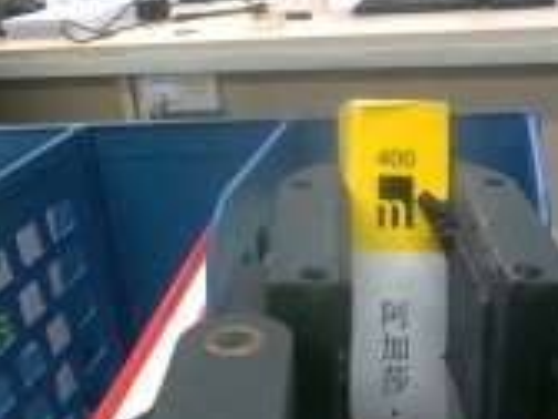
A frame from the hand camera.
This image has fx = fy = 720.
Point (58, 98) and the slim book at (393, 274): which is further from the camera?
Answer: point (58, 98)
